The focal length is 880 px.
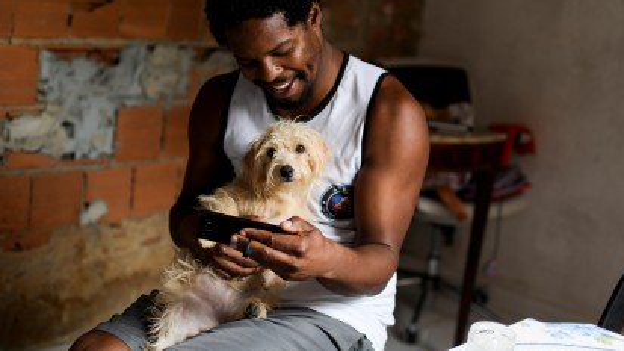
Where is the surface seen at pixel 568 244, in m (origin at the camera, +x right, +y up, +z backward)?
(1.01, -0.27, -3.51)

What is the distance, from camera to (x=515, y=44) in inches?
142

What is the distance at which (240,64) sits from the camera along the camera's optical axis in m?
1.84

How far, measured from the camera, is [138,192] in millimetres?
3034

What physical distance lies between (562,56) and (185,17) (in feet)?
4.86

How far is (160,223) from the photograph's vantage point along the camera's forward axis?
10.3 ft

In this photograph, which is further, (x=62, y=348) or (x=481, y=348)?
(x=62, y=348)

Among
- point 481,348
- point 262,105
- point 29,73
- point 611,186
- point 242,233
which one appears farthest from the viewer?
point 611,186

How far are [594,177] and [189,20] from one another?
5.38ft

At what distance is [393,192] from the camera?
1831mm

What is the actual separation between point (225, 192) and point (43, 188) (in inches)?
45.0

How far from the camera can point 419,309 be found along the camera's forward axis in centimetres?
336

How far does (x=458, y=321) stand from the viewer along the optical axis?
3267mm

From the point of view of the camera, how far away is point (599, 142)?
3.39m

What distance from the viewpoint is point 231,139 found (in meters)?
1.97

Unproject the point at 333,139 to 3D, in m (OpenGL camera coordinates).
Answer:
(0.04, 0.08, -1.88)

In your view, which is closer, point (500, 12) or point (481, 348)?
point (481, 348)

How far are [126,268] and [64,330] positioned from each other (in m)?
0.30

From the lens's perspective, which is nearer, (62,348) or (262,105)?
(262,105)

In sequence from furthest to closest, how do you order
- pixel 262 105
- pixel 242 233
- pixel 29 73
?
pixel 29 73
pixel 262 105
pixel 242 233

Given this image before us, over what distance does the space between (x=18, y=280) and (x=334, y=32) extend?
1.60 m

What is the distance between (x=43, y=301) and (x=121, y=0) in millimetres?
1030

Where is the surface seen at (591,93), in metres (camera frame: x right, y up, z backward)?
(1.06, 0.31, -3.40)
